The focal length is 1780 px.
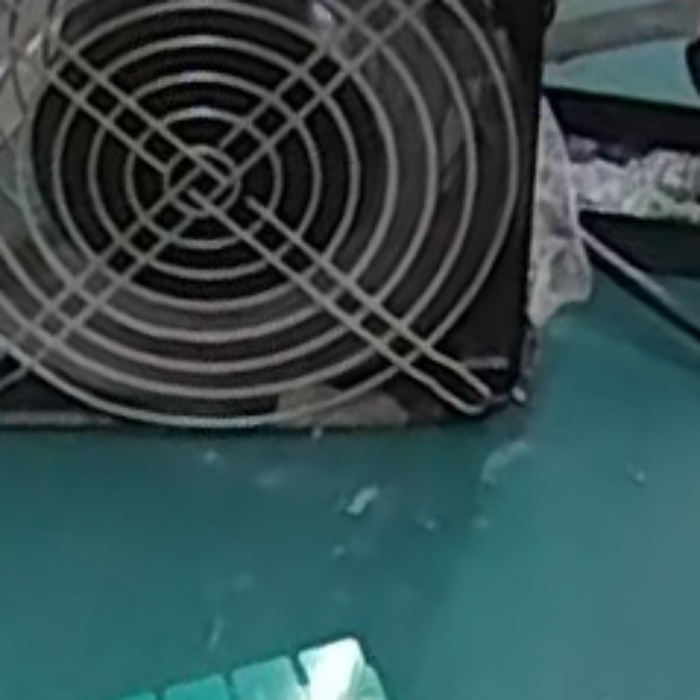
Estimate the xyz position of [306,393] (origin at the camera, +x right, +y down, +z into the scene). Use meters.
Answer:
(-0.011, 0.011, 0.441)

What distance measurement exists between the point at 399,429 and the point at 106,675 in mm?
104

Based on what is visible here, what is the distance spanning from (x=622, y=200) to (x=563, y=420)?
9.3 centimetres

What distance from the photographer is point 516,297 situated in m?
0.428

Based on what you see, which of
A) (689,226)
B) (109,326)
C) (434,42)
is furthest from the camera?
(689,226)

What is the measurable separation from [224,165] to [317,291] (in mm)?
39

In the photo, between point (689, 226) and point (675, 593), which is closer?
point (675, 593)

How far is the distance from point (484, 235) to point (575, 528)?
0.233ft

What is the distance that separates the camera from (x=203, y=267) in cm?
41.4

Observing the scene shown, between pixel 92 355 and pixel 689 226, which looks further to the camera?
pixel 689 226

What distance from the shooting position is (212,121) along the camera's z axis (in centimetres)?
39.1

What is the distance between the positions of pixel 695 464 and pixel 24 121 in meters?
0.180

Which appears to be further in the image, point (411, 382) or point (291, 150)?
point (411, 382)

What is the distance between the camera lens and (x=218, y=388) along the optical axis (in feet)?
1.424

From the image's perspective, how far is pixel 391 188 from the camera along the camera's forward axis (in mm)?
405

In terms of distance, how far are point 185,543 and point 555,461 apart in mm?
93

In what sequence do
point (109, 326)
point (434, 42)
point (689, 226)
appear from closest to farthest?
point (434, 42) < point (109, 326) < point (689, 226)

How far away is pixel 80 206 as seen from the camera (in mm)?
404

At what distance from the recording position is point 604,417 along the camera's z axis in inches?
17.80

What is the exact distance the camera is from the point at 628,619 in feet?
1.284

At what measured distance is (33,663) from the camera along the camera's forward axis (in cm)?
38.3

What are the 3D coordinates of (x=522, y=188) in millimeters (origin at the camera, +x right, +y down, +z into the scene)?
(39, -37, 409)

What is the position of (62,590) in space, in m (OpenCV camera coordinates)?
(-0.065, 0.055, 0.402)
